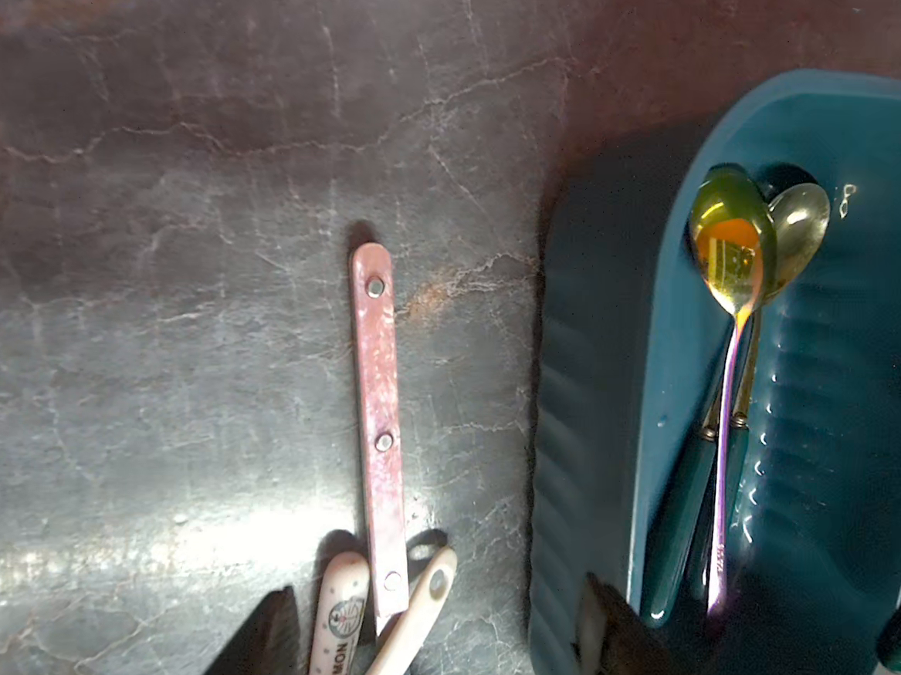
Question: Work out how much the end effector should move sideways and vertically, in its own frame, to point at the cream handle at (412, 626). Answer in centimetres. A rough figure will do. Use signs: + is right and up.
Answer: (-1, -8)

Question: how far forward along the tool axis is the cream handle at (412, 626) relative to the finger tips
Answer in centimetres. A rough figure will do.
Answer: 5

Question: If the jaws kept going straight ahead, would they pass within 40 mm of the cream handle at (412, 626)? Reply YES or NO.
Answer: NO.

